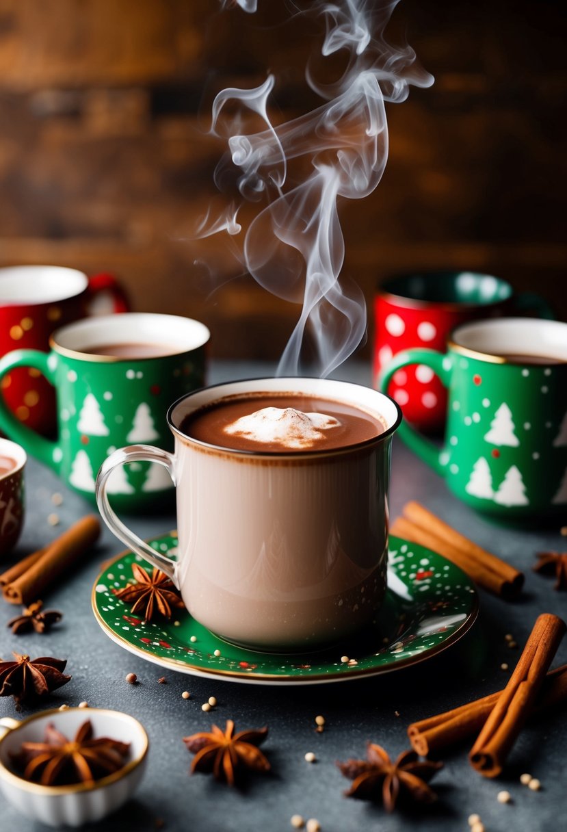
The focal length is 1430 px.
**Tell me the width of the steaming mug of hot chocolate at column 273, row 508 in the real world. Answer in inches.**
4.0

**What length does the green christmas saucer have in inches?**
5.6

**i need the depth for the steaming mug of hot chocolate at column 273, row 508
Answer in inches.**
20.6

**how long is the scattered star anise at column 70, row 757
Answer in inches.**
1.5

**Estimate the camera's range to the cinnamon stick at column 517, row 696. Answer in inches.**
20.3

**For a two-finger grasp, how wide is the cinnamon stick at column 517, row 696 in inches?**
0.5

